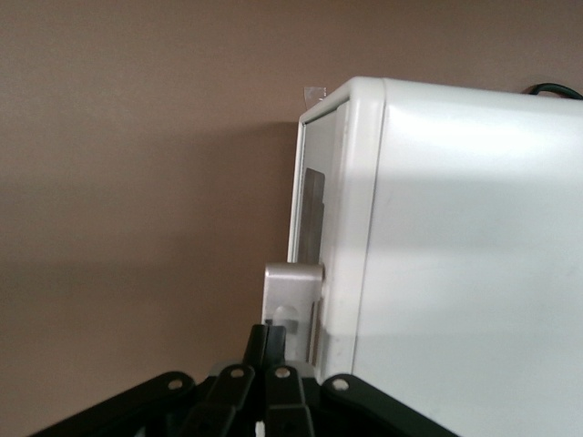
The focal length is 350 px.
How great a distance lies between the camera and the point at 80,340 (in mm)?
345

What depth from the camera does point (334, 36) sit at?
1.050ft

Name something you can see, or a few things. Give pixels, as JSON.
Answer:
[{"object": "door", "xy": [314, 215]}]

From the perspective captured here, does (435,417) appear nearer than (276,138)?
Yes

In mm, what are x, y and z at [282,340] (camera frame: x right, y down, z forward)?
(-5, 46, 134)

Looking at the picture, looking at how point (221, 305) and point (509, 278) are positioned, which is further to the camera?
point (221, 305)

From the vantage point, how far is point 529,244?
14.9 cm

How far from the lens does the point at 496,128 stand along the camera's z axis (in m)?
0.14

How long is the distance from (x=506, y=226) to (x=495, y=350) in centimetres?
5.8

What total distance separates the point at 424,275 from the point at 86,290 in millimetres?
322

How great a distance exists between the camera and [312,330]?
164 millimetres

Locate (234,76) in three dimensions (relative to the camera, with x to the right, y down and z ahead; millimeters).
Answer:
(-55, -129, 316)

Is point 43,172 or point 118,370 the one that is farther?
point 118,370

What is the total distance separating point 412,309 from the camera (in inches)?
5.86

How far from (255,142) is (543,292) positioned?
0.25m

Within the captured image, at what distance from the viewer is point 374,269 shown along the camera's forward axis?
143 millimetres

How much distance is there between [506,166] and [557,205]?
0.03 meters

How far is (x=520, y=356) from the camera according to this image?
16.0cm
